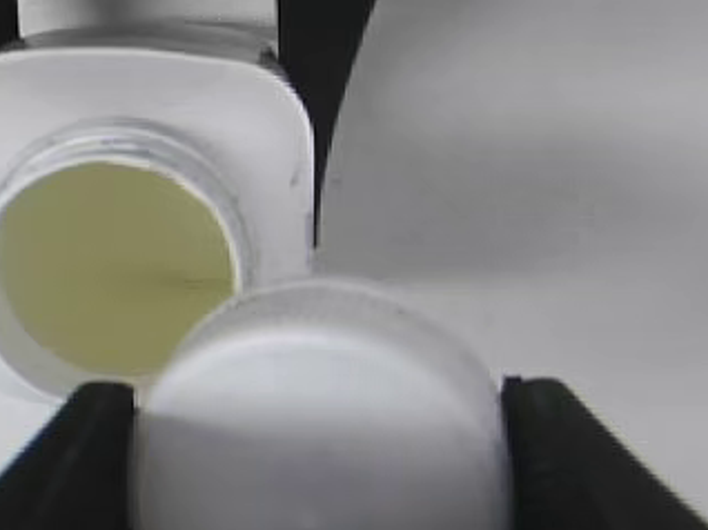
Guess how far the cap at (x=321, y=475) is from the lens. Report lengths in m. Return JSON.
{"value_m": 0.110}
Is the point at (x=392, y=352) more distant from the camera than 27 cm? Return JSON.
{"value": false}
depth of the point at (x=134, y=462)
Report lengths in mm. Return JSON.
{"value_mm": 112}
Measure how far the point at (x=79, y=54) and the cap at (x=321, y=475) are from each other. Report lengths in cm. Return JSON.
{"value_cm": 10.0}
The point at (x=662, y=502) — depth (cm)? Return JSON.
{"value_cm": 9.3}
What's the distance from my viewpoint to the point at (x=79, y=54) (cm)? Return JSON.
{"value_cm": 18.1}
